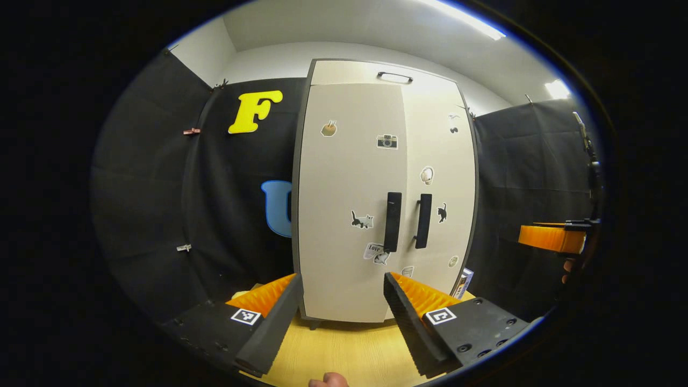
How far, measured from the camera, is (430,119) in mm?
397

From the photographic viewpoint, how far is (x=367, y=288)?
0.391 meters

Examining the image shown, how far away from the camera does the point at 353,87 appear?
0.382m

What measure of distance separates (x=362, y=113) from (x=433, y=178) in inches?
10.26

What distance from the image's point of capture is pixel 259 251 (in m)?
0.783

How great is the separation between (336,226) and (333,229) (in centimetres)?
1.3

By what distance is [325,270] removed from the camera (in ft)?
1.284

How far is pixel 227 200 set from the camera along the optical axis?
733mm

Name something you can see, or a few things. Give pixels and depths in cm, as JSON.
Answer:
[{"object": "small sticker", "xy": [376, 251], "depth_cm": 38.9}, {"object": "handle", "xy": [392, 221], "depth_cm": 37.1}, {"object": "sticker-covered beige two-door cabinet", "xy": [349, 188], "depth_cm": 38.5}]

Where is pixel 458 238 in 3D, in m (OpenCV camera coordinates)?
(0.337, 0.144, 0.408)

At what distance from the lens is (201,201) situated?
681 millimetres

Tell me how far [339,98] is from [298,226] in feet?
1.257

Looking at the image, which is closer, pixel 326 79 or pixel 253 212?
pixel 326 79

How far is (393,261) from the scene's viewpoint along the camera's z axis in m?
0.391

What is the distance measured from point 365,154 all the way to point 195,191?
0.882m

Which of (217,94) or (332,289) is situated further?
(217,94)

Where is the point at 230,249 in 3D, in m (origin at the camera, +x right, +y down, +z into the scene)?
(-0.603, 0.329, 0.739)

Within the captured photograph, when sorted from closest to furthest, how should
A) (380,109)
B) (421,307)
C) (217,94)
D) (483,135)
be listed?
(421,307) → (380,109) → (217,94) → (483,135)
